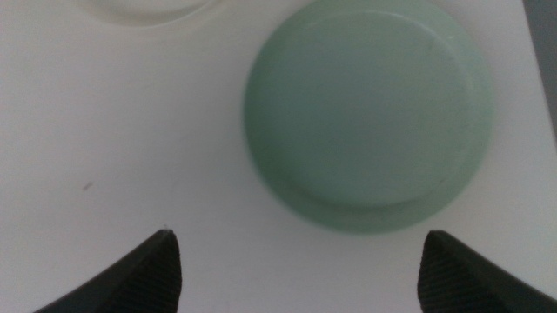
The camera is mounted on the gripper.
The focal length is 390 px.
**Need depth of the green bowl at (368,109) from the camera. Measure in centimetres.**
30.1

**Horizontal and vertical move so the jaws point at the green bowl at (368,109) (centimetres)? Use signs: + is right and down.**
(+6.3, -0.3)

